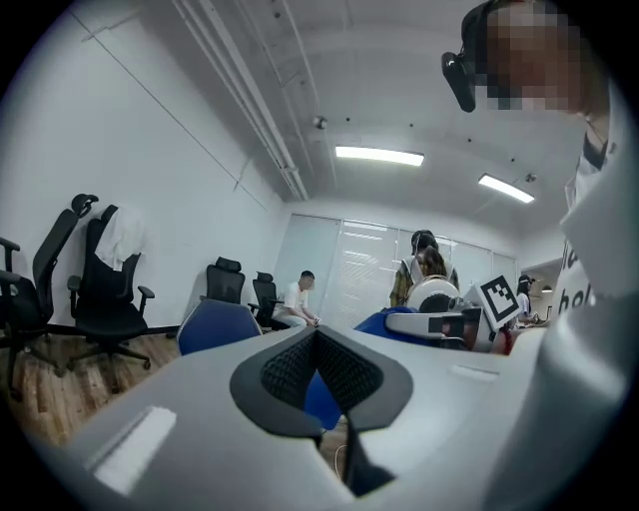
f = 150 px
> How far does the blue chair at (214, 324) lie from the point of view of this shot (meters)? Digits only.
0.664
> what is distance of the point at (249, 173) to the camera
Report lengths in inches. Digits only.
85.5
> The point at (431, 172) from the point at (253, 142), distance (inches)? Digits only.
137.6
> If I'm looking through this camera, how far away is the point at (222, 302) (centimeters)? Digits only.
74.3
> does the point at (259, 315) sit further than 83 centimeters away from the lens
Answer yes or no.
Yes
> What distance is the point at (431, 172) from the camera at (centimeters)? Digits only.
250.3
